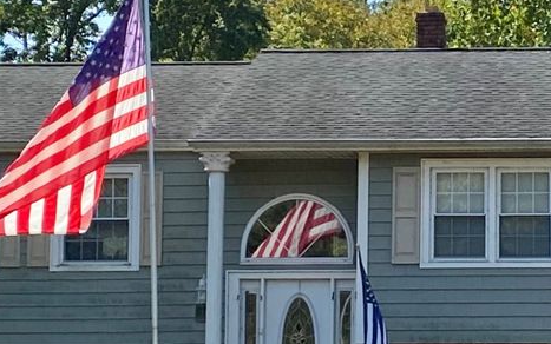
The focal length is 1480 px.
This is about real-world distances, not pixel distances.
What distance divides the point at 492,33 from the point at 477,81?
42.8 ft

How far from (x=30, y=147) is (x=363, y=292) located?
4.12 m

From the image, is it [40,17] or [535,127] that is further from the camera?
[40,17]

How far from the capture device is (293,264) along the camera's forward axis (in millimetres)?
18168

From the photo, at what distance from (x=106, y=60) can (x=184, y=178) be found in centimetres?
433

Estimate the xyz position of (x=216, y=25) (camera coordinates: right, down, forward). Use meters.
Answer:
(-1.31, -3.27, 33.10)

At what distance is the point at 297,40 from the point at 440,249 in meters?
25.8

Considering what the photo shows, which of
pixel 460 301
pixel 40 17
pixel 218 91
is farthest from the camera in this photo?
pixel 40 17

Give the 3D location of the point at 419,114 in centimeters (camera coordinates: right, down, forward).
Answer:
(171, -68, 1754)

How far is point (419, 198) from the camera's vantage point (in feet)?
56.1

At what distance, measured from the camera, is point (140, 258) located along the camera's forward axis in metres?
18.1

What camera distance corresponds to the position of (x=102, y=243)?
60.1 feet

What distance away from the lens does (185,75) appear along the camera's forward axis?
20651 mm

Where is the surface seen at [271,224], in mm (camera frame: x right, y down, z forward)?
(-42, 647, 18254)

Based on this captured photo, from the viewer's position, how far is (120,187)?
18.3 metres

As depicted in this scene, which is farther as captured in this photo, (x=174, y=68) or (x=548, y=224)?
(x=174, y=68)

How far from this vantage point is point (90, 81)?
13795 millimetres

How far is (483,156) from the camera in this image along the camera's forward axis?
1710cm

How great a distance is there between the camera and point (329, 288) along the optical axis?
59.4ft

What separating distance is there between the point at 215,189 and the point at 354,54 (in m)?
3.96

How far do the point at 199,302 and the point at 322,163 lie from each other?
2268 mm

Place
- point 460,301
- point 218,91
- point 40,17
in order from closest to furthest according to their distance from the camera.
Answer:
point 460,301, point 218,91, point 40,17
